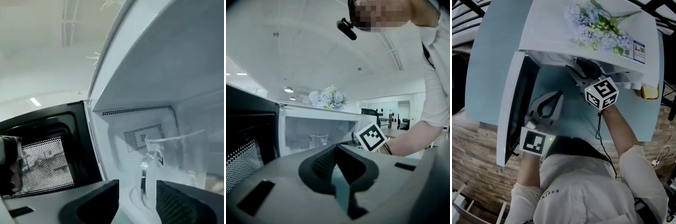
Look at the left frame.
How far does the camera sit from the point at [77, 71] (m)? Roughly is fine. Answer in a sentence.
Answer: The camera's distance to the point at [77, 71] comes out to 2.65 m.
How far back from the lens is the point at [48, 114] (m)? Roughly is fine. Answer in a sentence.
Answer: The picture puts the point at [48, 114] at a depth of 0.20 m.
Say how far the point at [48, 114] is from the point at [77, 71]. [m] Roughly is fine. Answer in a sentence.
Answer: The distance of the point at [48, 114] from the point at [77, 71] is about 2.78 m.
